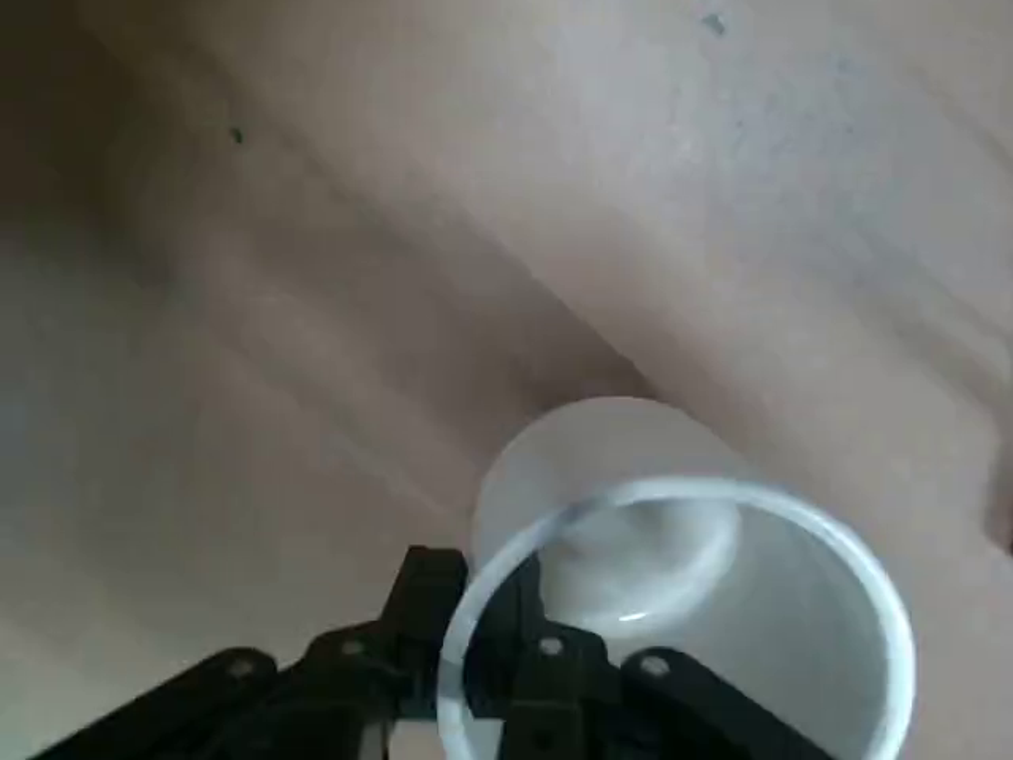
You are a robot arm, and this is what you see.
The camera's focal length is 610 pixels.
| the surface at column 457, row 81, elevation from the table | 0.0 centimetres |
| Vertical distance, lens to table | 21.2 centimetres |
